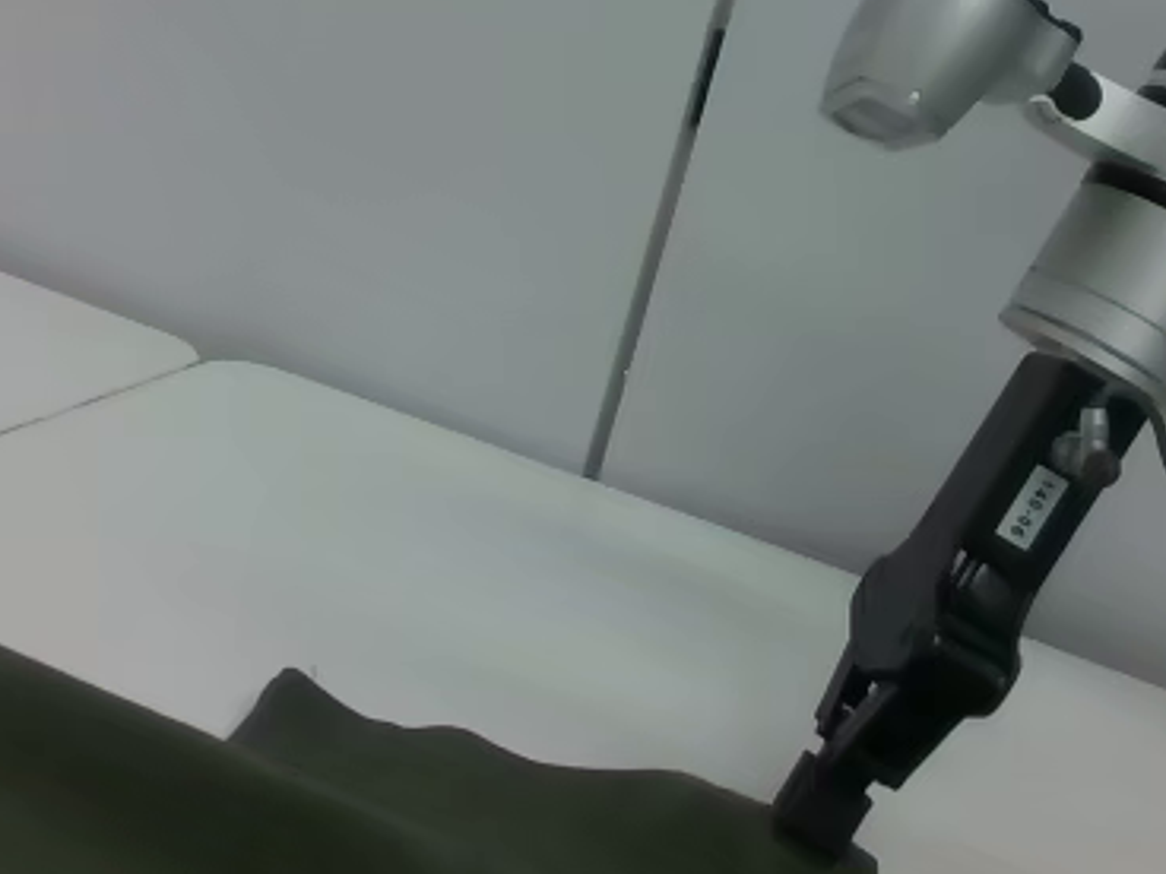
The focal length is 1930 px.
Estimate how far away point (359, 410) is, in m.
0.843
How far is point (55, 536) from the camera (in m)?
0.630
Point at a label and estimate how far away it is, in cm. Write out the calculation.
Pixel: (1044, 492)
Edges: (1012, 539), (1054, 472)
Size in the image = √((1054 - 1012)² + (539 - 472)²) = 79 px
True size ≈ 2.0 cm
Distance = focal length · true size / size in the image = 1930 · 2.0 / 79 = 48.9 cm
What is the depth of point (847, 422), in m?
0.795
